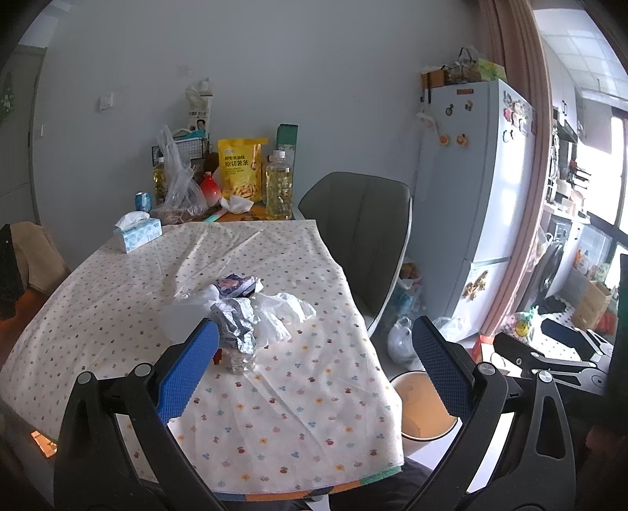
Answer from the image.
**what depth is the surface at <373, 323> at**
approximately 799 millimeters

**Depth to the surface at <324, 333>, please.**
approximately 345 millimeters

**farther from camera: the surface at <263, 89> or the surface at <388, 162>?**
the surface at <388, 162>

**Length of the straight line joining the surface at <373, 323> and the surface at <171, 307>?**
approximately 674 millimeters

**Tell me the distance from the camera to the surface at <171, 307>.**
approximately 289 millimeters

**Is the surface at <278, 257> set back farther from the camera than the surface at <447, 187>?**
no

